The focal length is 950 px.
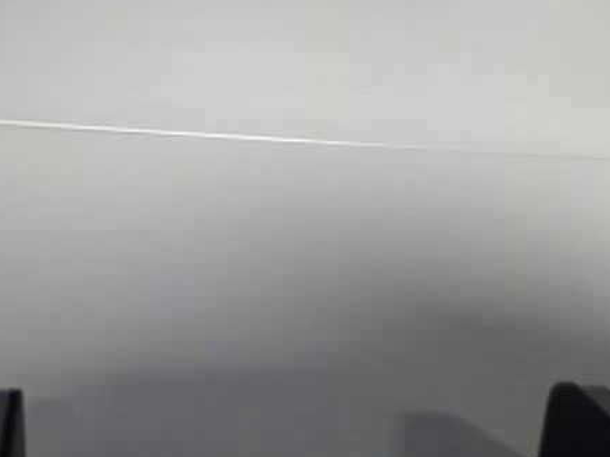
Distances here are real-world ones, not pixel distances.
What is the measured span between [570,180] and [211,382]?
0.13m

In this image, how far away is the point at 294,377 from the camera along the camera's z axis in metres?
0.20

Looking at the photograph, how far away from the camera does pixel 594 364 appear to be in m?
0.22

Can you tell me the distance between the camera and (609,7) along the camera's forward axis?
1.351 feet

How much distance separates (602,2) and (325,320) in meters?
0.24

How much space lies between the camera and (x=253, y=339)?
0.703 feet

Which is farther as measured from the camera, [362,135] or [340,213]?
[362,135]

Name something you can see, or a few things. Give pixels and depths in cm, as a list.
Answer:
- white drawer [175, 308]: 22.1 cm

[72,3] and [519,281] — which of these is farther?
[72,3]

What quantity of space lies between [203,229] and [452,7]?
0.636 feet

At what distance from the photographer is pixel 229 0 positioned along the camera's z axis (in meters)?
0.40

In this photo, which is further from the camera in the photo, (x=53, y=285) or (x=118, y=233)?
(x=118, y=233)

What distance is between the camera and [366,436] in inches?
7.63

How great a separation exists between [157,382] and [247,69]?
16.5cm

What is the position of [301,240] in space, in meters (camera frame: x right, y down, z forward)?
(-0.002, 0.003, 0.248)

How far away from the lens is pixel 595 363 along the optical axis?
220 mm

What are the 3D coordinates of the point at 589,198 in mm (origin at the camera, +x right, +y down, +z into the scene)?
(72, -7, 275)

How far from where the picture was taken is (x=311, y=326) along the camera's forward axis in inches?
8.66
